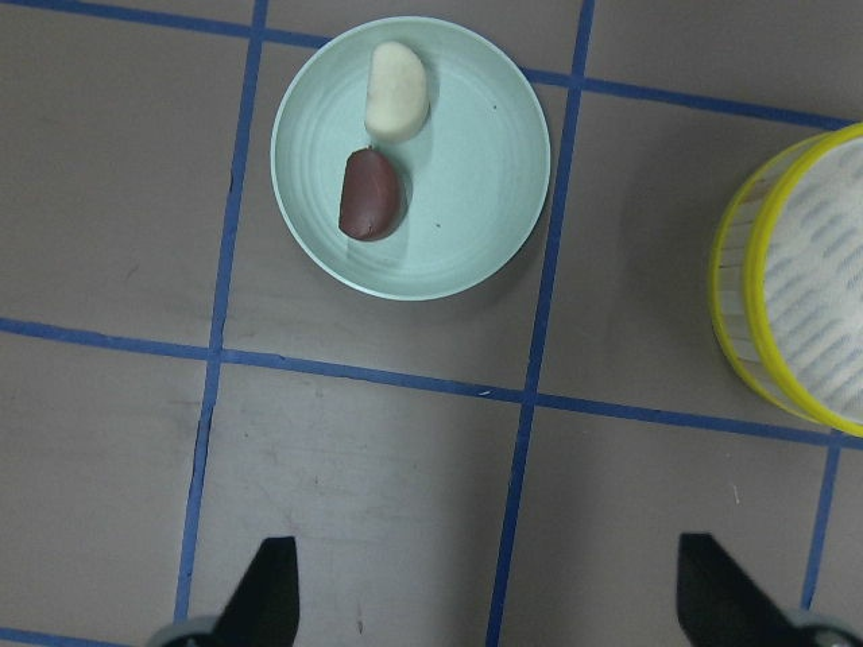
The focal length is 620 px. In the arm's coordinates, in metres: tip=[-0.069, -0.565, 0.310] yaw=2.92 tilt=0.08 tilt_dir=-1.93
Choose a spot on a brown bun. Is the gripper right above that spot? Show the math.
Brown bun: at (371, 193)
Going straight down, the gripper lands at: (447, 389)
Error right in the picture ~ -0.052 m
Error up in the picture ~ 0.142 m
Picture right, in the arm's axes = (cos(yaw), sin(yaw)) = (cos(2.92), sin(2.92)) = (-0.976, 0.220)
Picture up, in the arm's axes = (-sin(yaw), cos(yaw)) = (-0.220, -0.976)
Move = error right * picture right + error up * picture up = -0.052 * (-0.976, 0.220) + 0.142 * (-0.220, -0.976) = (0.020, -0.150) m
New position = tip + move = (-0.069, -0.565) + (0.020, -0.150) = (-0.049, -0.715) m
Distance to move = sqrt(0.020**2 + (-0.150)**2) = 0.151 m
Lined up (within 0.02 m)? 0.151 >= 0.02, so no
